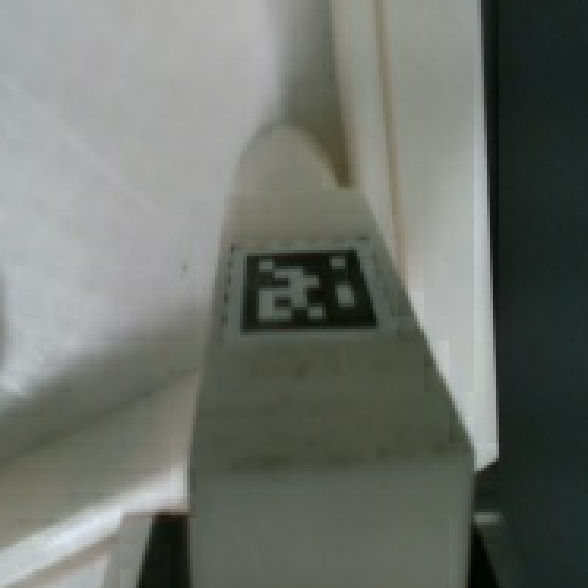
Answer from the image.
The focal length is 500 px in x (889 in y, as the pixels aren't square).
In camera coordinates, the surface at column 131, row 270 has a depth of 141 mm.
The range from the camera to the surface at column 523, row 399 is 169 mm.
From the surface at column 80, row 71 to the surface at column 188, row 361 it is 54 mm.
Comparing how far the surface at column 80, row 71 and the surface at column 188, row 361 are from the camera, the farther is the surface at column 188, row 361.
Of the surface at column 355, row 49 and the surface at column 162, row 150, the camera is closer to the surface at column 355, row 49.
